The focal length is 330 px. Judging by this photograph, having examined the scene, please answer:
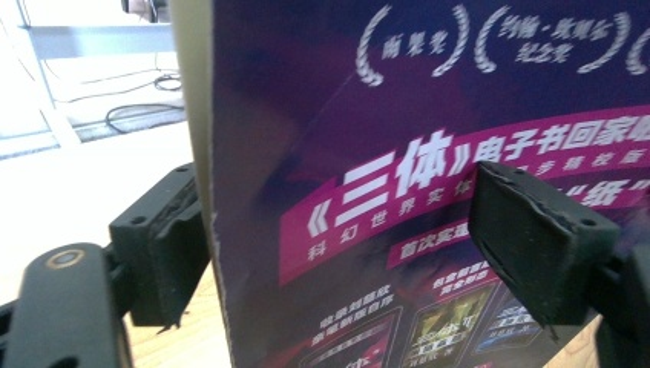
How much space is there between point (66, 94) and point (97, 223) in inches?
74.25

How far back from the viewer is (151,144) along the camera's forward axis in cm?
41.0

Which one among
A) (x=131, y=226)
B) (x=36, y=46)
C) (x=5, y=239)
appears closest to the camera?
(x=131, y=226)

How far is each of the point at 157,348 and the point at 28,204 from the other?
7.88 inches

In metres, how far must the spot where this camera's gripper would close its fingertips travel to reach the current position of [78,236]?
0.282

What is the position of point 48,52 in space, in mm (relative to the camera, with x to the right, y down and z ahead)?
(-1217, -578, 1452)

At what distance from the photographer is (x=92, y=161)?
366 millimetres

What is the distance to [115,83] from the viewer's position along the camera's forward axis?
1928 mm

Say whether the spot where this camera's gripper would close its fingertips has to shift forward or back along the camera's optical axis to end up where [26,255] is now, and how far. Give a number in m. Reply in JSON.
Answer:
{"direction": "forward", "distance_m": 0.153}

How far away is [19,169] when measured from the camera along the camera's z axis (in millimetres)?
336

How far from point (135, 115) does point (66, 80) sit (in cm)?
42.2

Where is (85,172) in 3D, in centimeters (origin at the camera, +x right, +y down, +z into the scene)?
(-25.4, -1.3, 35.0)

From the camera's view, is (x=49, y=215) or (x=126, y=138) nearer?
(x=49, y=215)

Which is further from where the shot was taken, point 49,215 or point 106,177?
point 106,177

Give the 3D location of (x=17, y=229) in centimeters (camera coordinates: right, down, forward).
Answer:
(-26.0, 3.8, 27.9)

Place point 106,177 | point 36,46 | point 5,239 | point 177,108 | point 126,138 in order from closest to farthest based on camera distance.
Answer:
point 5,239 < point 106,177 < point 126,138 < point 36,46 < point 177,108

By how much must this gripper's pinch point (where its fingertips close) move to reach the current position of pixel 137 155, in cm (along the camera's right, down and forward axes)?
(-22.5, -2.9, 28.1)

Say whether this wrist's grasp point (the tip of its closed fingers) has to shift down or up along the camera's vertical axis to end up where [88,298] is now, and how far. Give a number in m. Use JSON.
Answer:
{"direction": "down", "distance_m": 0.024}

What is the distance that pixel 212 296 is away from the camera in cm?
26.0

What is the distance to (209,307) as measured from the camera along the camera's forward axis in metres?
0.251

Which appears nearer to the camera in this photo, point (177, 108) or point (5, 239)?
point (5, 239)

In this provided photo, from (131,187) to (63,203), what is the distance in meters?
0.057

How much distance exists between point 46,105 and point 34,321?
6.593ft

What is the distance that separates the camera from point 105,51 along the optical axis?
5.148 feet

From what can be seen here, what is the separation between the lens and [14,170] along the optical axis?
1.095 feet

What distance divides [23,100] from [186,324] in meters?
2.020

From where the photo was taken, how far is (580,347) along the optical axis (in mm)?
266
